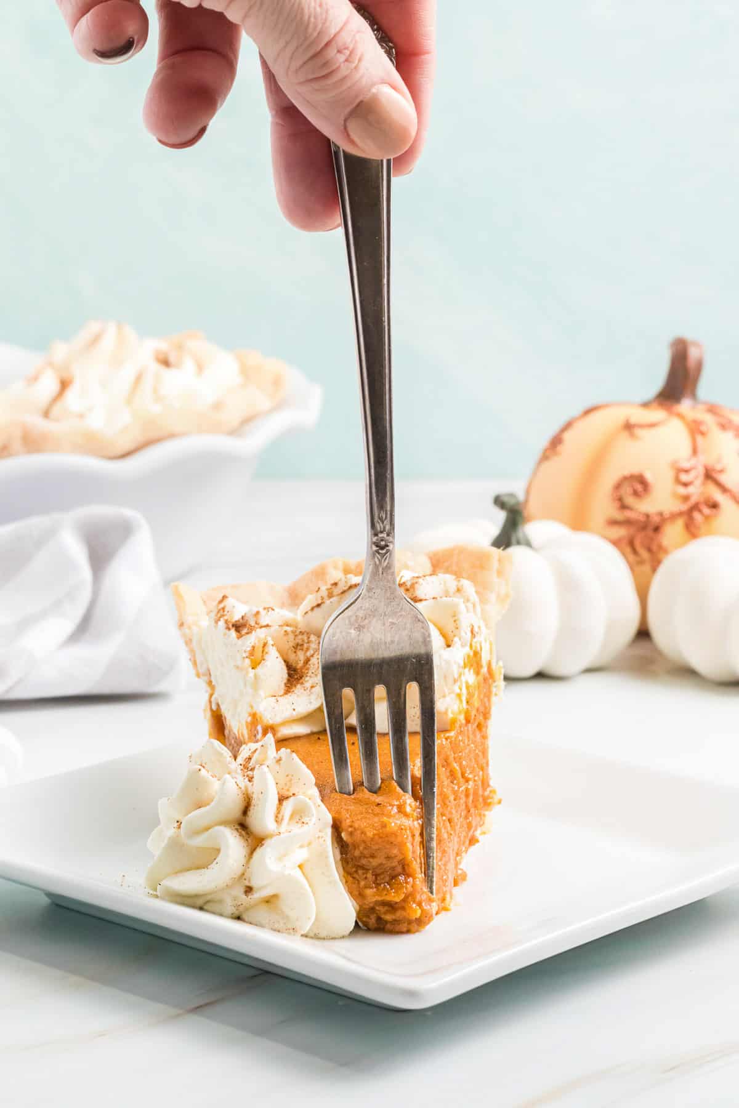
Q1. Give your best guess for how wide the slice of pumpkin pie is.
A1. 7.5cm

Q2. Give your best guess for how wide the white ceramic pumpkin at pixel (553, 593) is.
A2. 5.6cm

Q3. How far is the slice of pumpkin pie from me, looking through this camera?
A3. 42.2cm

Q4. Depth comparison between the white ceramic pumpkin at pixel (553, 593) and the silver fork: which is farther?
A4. the white ceramic pumpkin

